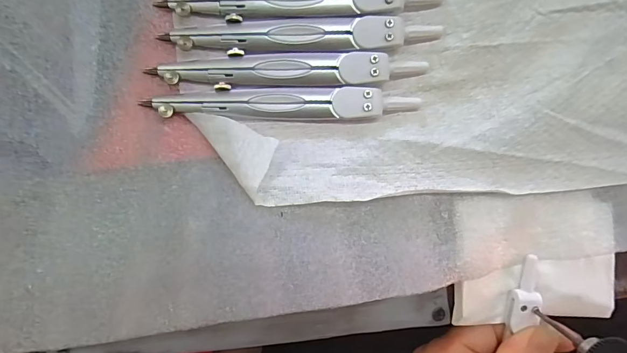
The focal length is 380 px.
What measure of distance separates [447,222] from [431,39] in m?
0.09

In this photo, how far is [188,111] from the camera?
0.592 ft

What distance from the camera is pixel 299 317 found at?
195 mm

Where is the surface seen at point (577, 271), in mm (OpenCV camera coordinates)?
(138, 49, 200)

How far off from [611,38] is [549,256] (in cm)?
11.2

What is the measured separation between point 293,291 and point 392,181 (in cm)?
6.9

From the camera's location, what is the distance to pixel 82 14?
17.8cm

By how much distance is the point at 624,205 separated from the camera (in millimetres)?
201

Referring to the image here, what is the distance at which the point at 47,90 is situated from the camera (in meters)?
0.18

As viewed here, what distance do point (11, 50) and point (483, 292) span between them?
25.6 centimetres

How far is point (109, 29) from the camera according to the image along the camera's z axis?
179mm

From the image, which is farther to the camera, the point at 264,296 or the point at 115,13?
the point at 115,13

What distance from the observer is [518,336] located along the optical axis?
0.641 ft

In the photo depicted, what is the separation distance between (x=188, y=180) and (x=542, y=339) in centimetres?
19.0

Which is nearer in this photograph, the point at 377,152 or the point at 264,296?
the point at 264,296

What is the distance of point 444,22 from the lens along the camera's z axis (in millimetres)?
183

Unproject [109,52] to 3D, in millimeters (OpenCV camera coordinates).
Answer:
(-96, -58, 180)

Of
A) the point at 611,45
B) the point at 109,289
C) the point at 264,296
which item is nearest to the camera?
the point at 264,296

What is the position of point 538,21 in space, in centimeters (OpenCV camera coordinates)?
(10.9, -7.5, 18.5)

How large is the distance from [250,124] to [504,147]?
0.12 metres

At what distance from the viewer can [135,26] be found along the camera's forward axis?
180 mm

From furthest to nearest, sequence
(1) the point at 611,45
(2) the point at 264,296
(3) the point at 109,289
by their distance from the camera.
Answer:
1. (1) the point at 611,45
2. (3) the point at 109,289
3. (2) the point at 264,296
